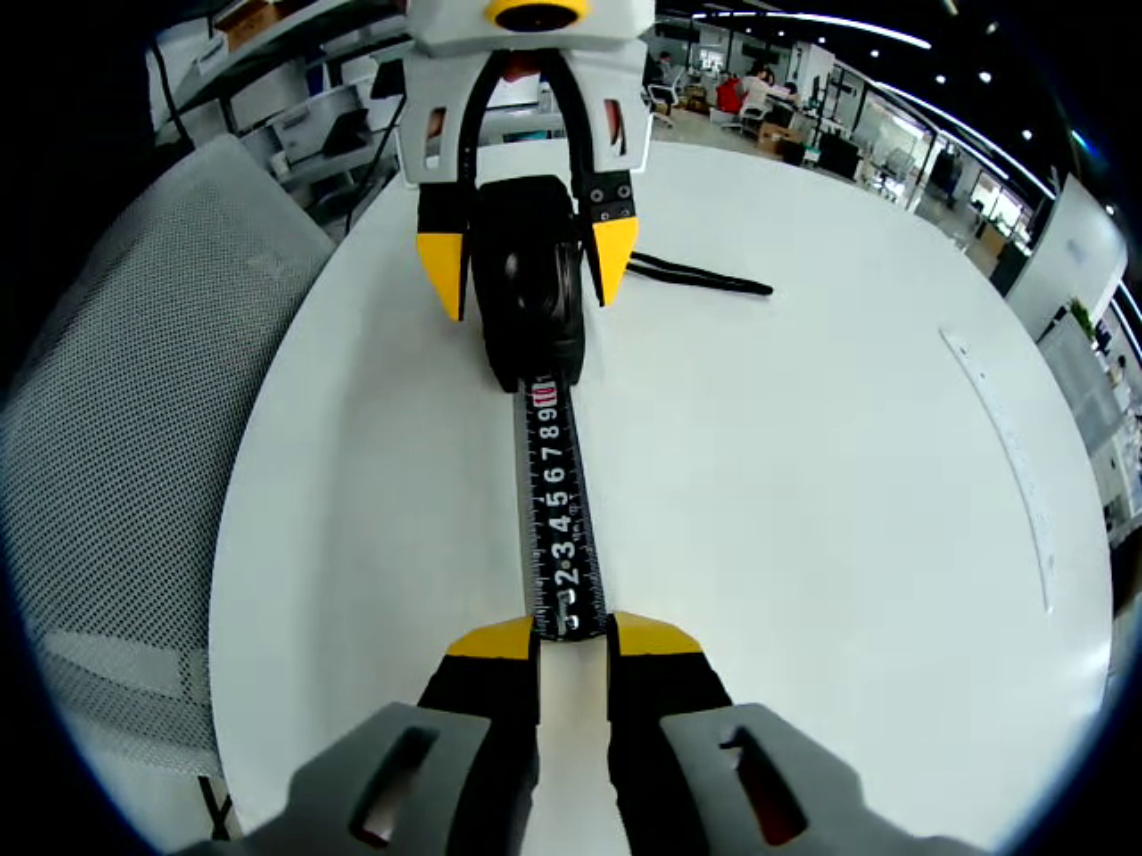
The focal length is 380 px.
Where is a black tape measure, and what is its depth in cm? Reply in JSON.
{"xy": [568, 605], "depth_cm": 11.6}
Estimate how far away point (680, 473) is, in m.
0.156
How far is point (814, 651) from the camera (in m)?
0.114
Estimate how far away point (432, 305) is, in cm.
21.4
